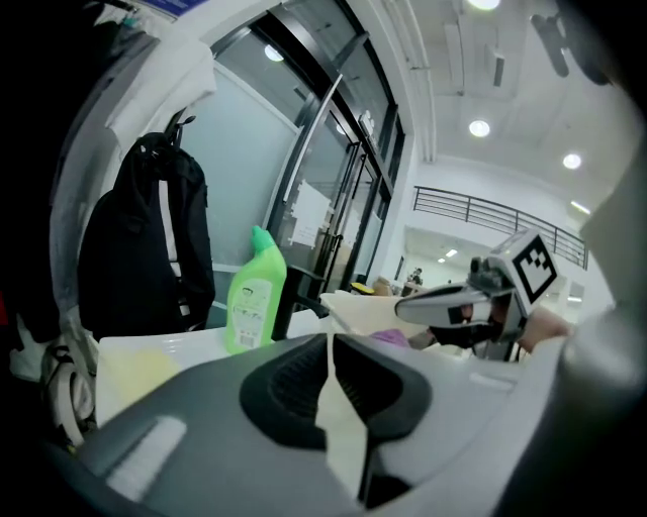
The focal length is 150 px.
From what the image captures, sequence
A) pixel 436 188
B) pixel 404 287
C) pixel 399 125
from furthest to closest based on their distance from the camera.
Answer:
pixel 436 188
pixel 399 125
pixel 404 287

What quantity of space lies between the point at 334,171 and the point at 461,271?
477.8 centimetres

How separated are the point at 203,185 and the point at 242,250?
0.762m

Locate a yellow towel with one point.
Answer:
[134,369]

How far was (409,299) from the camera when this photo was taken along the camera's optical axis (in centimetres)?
17.2

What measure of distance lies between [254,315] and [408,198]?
4.293m

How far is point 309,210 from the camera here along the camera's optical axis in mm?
1437

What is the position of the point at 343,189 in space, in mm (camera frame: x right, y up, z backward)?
(171, 817, -1719)

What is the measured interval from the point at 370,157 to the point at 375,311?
7.721 ft

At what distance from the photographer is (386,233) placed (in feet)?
10.534

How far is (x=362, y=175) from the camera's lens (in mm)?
2039

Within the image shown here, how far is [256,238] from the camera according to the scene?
222 millimetres

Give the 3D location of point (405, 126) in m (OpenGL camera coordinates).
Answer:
(1.944, 3.320, -2.894)

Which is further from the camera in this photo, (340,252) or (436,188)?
(436,188)

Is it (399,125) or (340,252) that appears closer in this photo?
(340,252)

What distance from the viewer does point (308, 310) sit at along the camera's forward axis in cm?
51.4

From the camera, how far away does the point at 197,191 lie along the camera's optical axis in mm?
335

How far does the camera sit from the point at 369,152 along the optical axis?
1935mm
